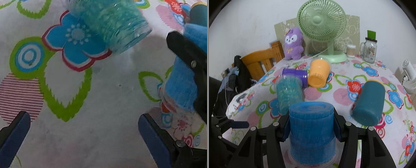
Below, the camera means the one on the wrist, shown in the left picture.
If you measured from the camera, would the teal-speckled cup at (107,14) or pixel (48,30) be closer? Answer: teal-speckled cup at (107,14)
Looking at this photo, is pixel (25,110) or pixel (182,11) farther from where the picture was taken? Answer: pixel (182,11)
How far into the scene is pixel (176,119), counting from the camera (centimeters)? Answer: 15.6
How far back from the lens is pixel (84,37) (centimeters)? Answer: 16.4
